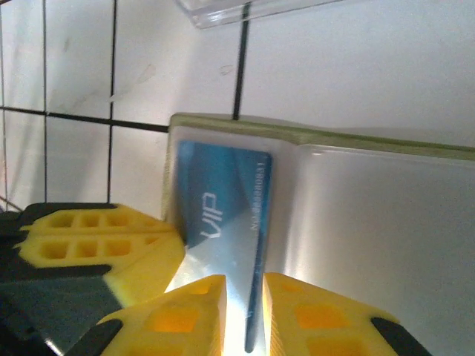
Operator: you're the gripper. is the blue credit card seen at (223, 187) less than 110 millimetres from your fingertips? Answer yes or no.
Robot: yes
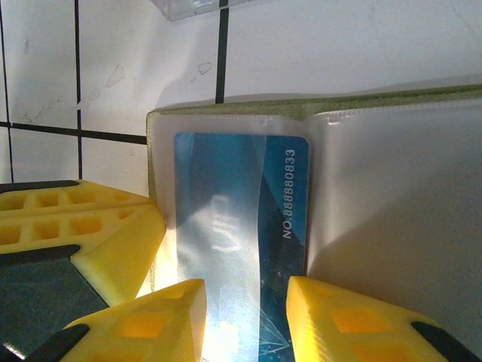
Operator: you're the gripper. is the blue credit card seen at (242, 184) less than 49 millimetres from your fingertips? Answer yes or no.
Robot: yes
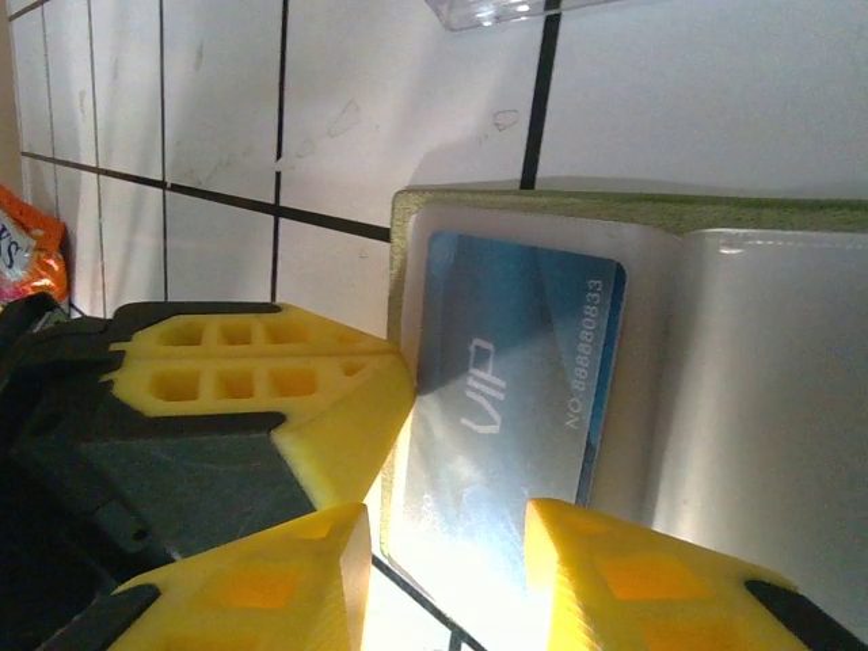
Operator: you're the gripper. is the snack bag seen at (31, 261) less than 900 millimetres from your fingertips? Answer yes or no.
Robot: yes
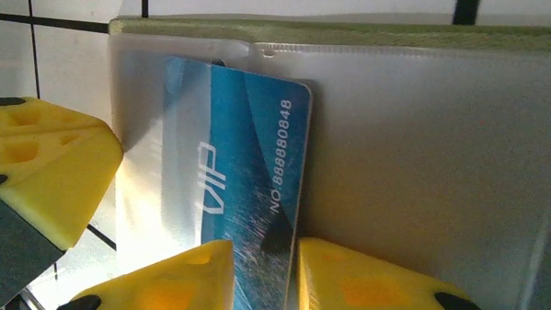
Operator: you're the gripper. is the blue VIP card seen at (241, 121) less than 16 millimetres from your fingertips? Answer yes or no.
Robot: no
